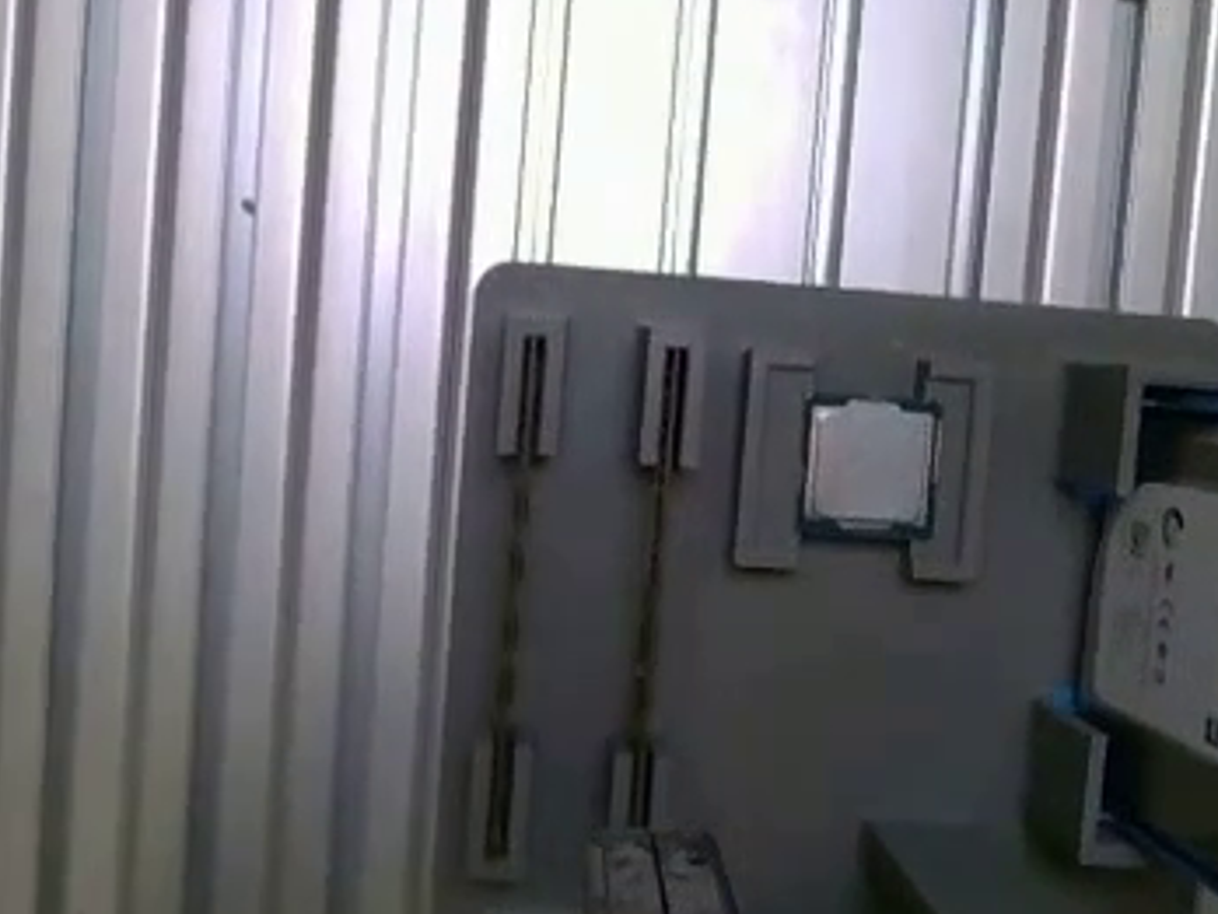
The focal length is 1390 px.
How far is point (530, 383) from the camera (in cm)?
34.8
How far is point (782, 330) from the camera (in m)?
0.37
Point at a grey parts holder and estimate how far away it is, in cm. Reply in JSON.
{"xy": [701, 653], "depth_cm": 37.3}
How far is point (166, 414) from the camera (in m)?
0.37
